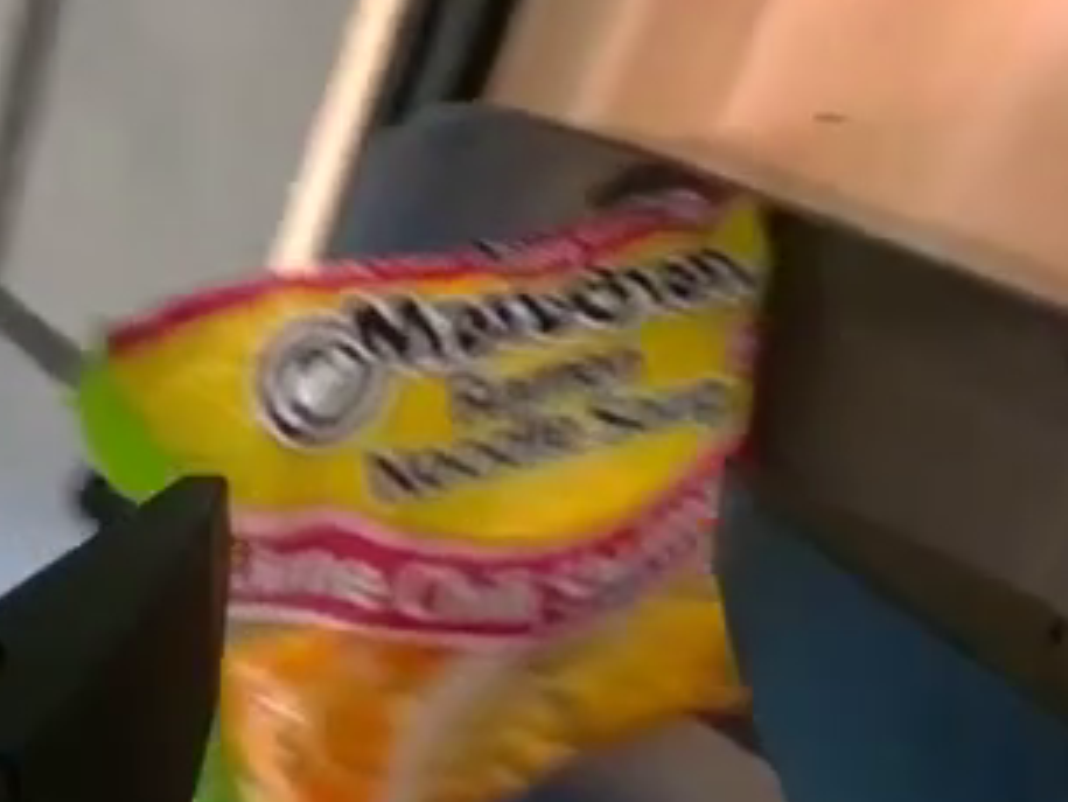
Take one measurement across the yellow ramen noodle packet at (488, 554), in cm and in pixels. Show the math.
Physical size ≈ 9.7 cm
Opposite edges: (404, 262), (549, 767)
Apparent size = √((549 - 404)² + (767 - 262)²) = 525 px
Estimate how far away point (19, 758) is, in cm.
6.0
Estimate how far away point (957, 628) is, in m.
0.072
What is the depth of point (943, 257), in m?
0.221
